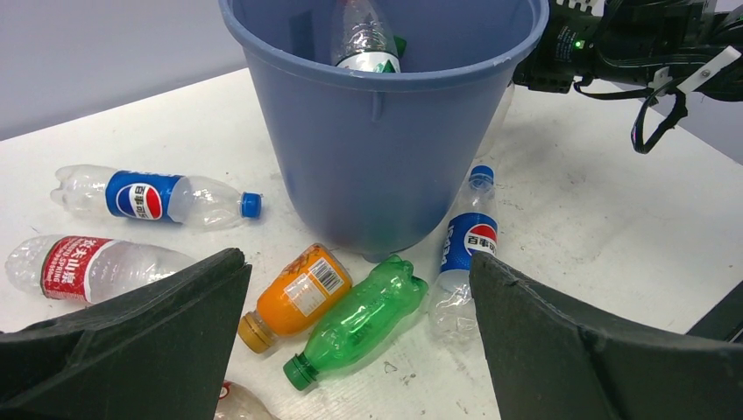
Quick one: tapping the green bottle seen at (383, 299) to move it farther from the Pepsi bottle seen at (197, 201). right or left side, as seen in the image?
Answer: left
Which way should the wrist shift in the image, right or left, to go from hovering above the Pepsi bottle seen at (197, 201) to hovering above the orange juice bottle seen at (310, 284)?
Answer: right
